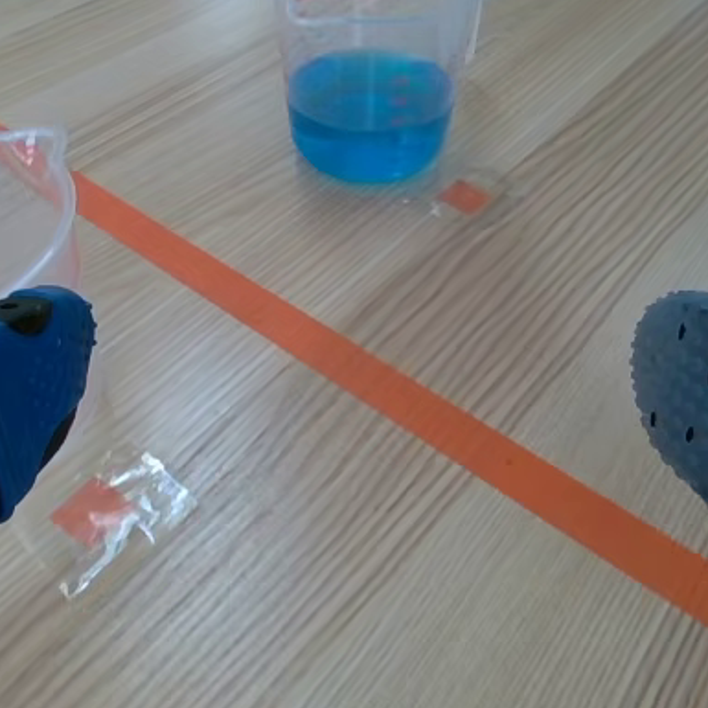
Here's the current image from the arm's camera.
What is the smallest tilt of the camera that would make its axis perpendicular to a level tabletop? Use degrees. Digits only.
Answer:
41
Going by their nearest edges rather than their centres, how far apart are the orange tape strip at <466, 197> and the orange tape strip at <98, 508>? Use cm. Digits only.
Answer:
19.7
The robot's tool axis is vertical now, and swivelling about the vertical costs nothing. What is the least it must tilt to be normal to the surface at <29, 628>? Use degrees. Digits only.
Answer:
0
